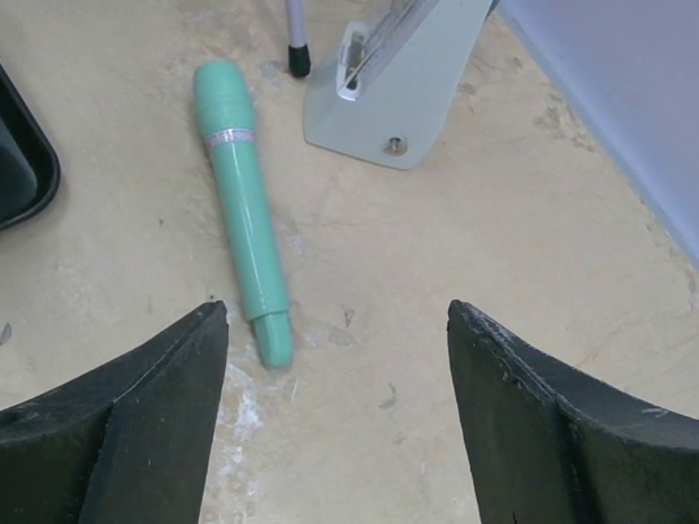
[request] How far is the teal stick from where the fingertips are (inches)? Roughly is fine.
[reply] 11 in
